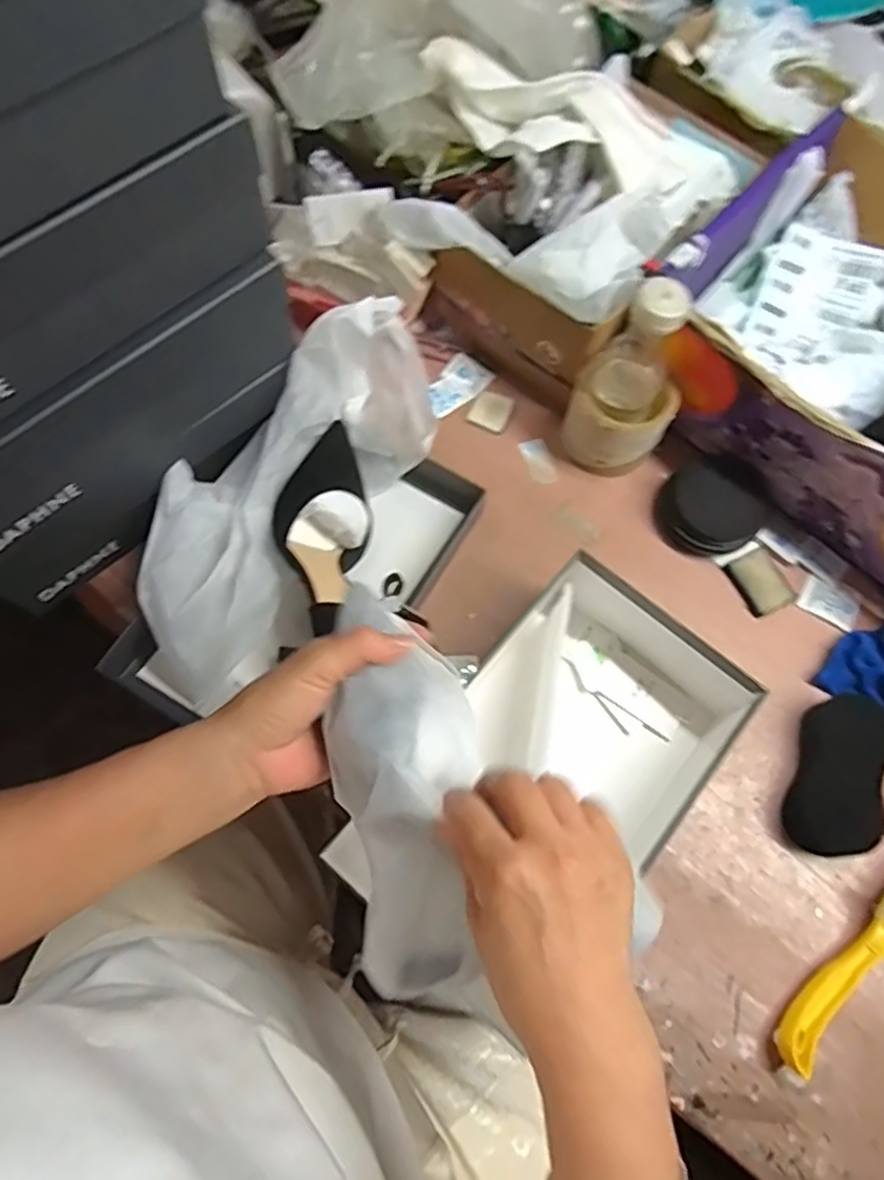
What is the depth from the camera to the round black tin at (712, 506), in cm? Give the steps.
Edge pixels: (653, 506), (771, 506)
True size across the line of sight ≈ 10.8 cm
Size in pixels = 771 - 653 = 118 px
Focal length ≈ 690 px
Depth = focal length · true size / size in pixels = 690 · 10.8 / 118 = 63.2 cm
